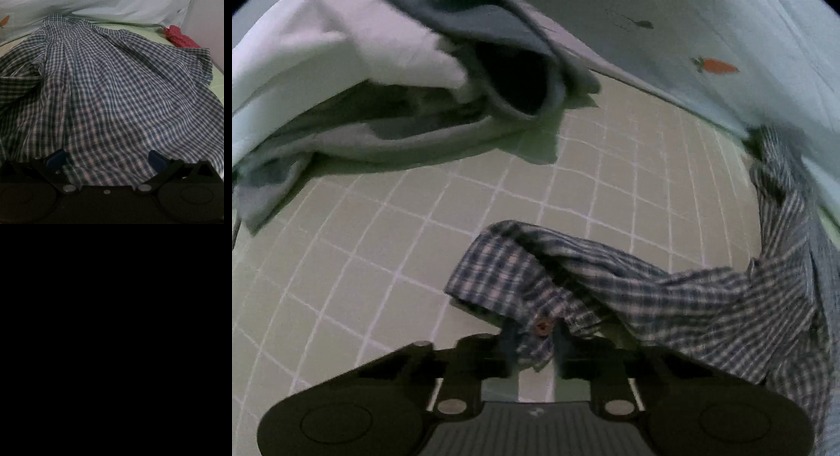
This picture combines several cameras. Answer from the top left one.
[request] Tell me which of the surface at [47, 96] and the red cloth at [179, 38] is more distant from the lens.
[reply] the red cloth at [179, 38]
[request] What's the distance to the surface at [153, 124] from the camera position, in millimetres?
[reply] 192 mm
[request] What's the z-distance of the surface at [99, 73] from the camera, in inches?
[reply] 9.5 in
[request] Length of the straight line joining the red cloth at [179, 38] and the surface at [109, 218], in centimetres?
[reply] 62.2 cm
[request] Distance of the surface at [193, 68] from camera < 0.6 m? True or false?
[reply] true
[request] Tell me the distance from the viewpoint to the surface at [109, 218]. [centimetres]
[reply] 3.5 cm
